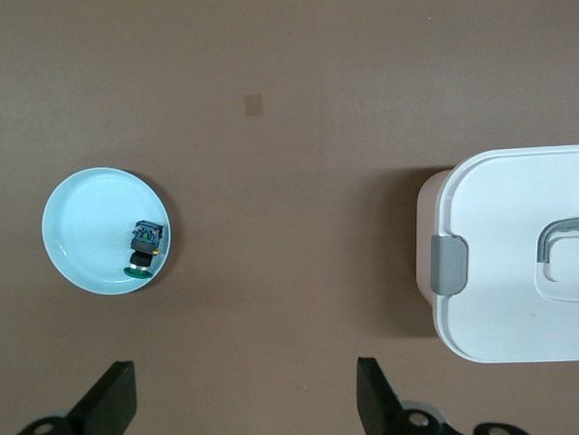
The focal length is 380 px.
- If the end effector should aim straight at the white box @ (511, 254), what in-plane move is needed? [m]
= 0.264 right, 0.010 up
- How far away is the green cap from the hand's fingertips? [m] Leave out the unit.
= 0.397
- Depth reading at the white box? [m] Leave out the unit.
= 0.395
